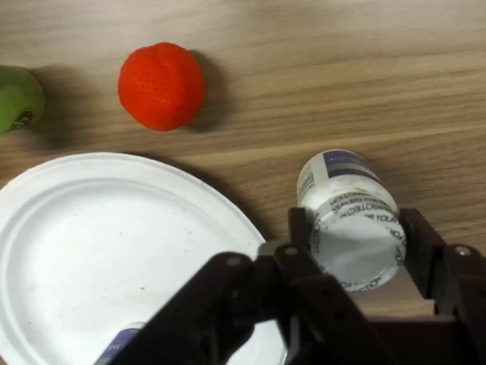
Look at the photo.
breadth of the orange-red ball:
1.7 inches.
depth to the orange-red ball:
7.2 inches.
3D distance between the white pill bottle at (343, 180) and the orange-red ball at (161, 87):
3.9 inches.
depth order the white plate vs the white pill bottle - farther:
The white plate.
